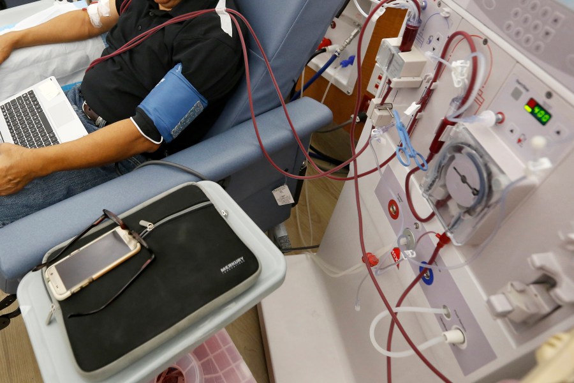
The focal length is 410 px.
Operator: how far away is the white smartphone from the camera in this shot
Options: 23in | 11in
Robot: 23in
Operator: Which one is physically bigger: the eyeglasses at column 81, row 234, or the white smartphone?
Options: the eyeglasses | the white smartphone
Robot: the eyeglasses
